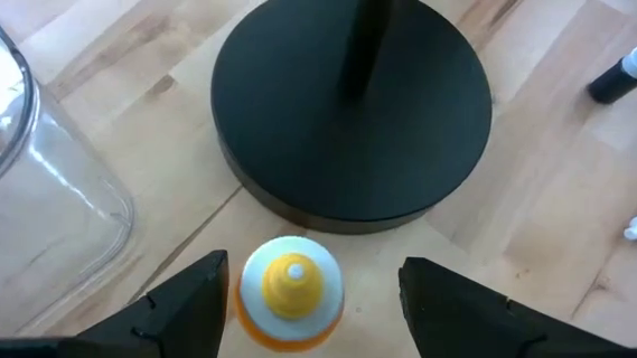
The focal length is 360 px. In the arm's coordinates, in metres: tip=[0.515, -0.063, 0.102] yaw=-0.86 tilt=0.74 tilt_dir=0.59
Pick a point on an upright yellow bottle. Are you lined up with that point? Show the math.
Upright yellow bottle: at (290, 292)
Going straight down, the gripper lands at: (318, 268)
Offset right in the image ≈ -0.011 m
Offset up in the image ≈ -0.011 m
Image right, in the arm's axes = (cos(yaw), sin(yaw)) = (cos(-0.86), sin(-0.86)) = (0.652, -0.758)
Image up, in the arm's axes = (-sin(yaw), cos(yaw)) = (0.758, 0.652)
Move = offset right · image right + offset up · image up = -0.011 · (0.652, -0.758) + (-0.011) · (0.758, 0.652) = (-0.016, 0.001) m
Goal = tip + move = (0.515, -0.063) + (-0.016, 0.001) = (0.499, -0.062) m
Distance to move = √((-0.016)² + 0.001²) = 0.016 m
Lined up (within 0.02 m)? 0.016 < 0.02, so yes
